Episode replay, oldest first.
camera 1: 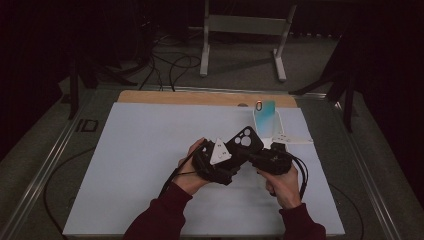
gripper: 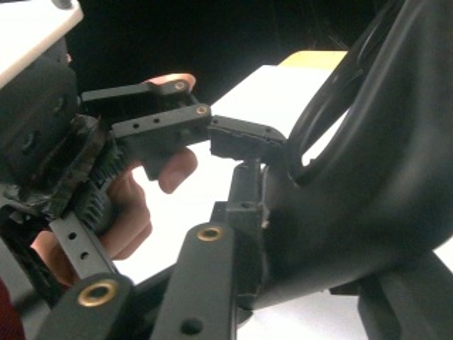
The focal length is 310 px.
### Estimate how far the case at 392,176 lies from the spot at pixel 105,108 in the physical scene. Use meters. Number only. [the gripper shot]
0.145

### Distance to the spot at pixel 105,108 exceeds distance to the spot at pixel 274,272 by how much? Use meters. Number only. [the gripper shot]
0.079

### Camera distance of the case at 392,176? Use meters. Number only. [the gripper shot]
0.052

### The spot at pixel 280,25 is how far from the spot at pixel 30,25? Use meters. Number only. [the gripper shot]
1.532

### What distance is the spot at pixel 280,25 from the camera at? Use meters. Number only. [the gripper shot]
1.466

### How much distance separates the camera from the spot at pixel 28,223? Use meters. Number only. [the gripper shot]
0.140

